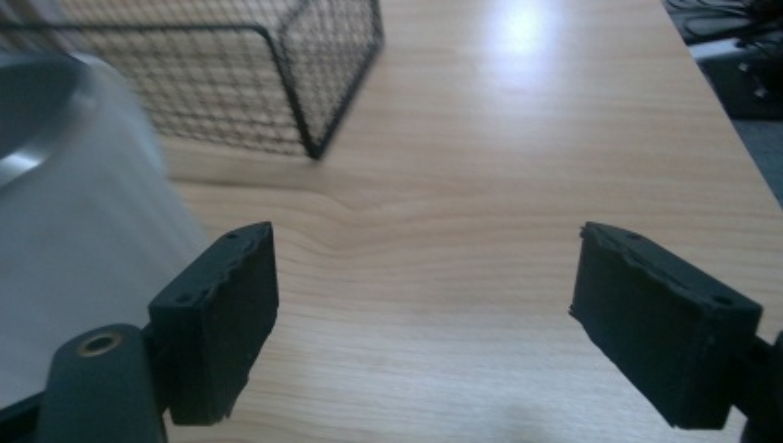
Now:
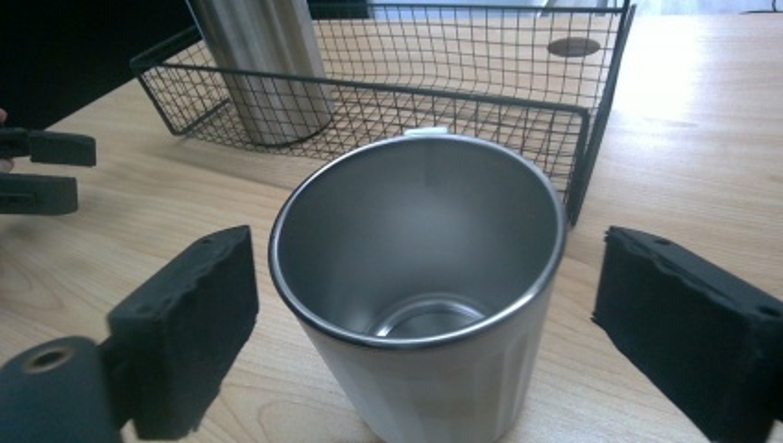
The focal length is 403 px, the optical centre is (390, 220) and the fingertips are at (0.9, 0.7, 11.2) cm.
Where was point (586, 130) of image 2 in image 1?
[283, 55]
